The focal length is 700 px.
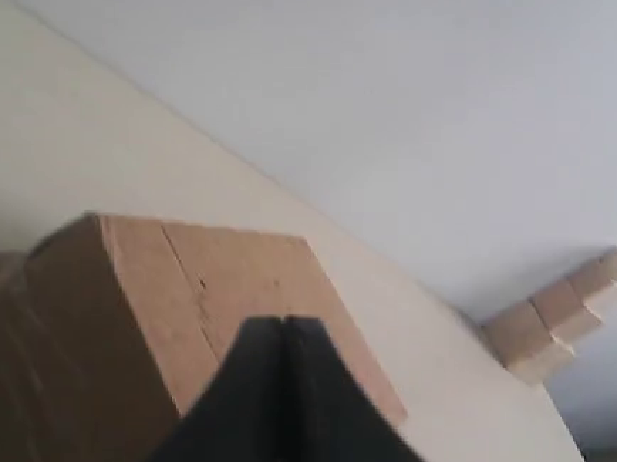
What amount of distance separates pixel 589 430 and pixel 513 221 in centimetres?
64.6

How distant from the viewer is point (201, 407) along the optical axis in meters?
0.087

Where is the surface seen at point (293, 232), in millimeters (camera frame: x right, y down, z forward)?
(-16, 1, 750)

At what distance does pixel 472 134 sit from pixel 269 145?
23.0cm

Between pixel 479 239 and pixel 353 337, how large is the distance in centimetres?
54.5

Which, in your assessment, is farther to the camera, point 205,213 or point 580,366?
point 580,366

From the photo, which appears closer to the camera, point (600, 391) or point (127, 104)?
point (127, 104)

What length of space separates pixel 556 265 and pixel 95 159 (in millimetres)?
689

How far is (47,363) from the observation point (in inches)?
11.57

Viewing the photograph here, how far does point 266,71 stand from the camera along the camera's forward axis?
69.0 centimetres

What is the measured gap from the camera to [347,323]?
1.415ft

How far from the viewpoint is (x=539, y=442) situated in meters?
0.928

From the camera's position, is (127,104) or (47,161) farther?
(127,104)

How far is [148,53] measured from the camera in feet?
2.155

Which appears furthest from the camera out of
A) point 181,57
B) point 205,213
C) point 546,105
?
point 546,105

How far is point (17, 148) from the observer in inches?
18.60

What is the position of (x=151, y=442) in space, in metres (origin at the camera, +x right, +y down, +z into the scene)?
(-0.058, 0.078, 0.265)

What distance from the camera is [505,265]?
3.210 feet

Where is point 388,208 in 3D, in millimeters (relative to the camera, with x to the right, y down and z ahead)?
(98, -28, 863)

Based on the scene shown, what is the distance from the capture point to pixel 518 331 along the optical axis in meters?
1.037

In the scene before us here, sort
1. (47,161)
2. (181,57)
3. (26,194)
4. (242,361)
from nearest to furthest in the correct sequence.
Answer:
(242,361)
(26,194)
(47,161)
(181,57)

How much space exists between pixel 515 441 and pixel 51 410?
0.692m

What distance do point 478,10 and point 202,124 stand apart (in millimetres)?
299
